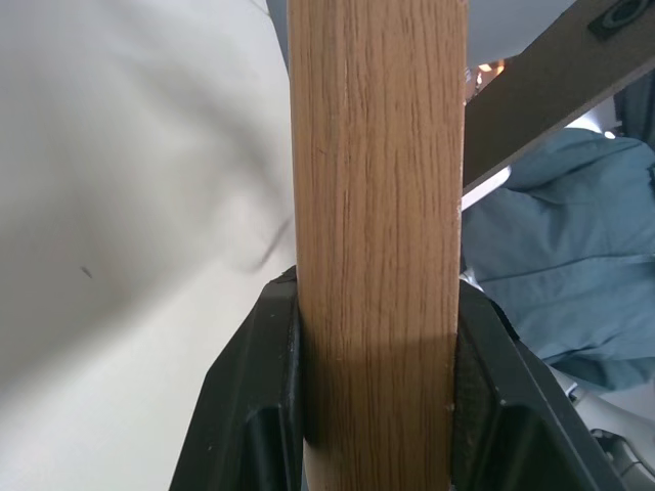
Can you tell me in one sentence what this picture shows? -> A close-up view shows black gripper jaws around a long piece with a brown wood-grain surface, with a pale surface on the left and blue-grey fabric on the right.
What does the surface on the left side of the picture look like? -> Plain and off-white, with soft shadows
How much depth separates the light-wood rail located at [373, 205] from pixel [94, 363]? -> 12.0 centimetres.
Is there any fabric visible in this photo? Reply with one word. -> Yes
